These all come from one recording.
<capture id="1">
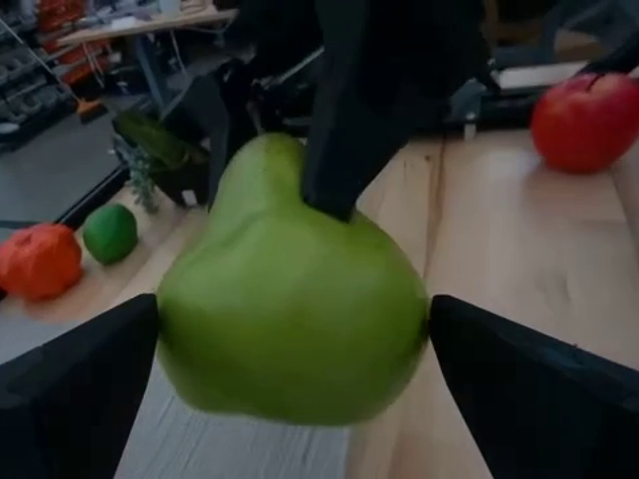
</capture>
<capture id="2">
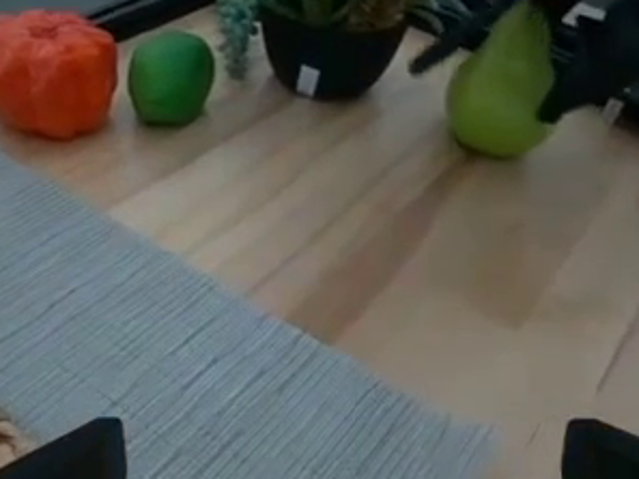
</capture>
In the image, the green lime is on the left.
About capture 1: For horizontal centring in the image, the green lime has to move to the right.
